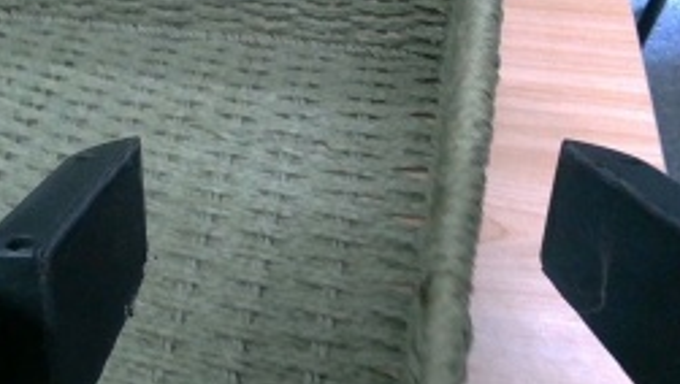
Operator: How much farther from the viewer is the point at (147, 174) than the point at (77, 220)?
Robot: 16.9 centimetres
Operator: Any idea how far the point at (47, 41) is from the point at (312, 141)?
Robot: 15.7 centimetres
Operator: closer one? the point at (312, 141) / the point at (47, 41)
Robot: the point at (312, 141)
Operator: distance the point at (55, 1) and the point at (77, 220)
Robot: 26.1 centimetres
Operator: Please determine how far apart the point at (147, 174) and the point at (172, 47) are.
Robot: 7.7 centimetres
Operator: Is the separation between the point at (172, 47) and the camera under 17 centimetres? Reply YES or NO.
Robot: NO
